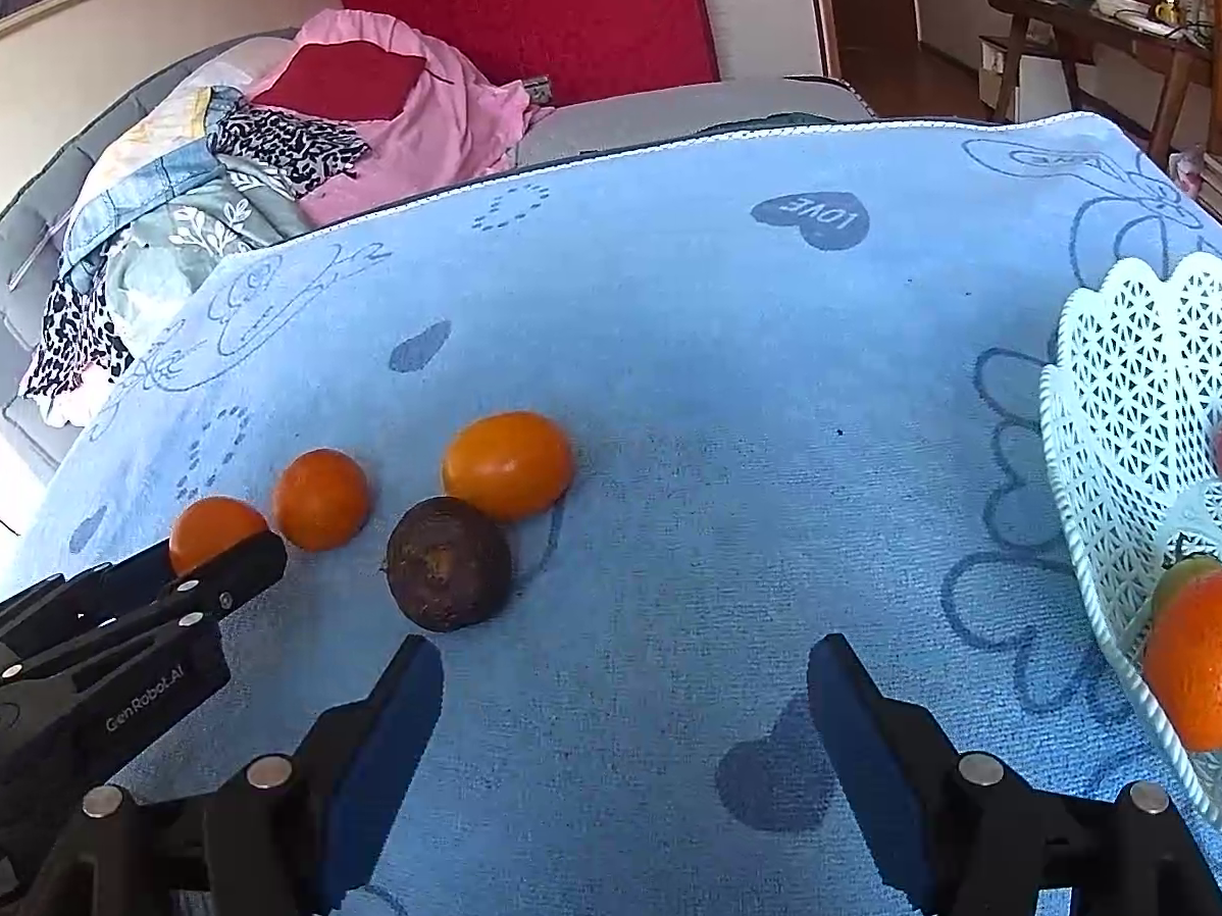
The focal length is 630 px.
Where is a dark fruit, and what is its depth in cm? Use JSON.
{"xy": [449, 563], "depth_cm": 18.0}
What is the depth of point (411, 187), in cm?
122.4
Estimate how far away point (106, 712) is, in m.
0.094
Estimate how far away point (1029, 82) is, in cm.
175.4
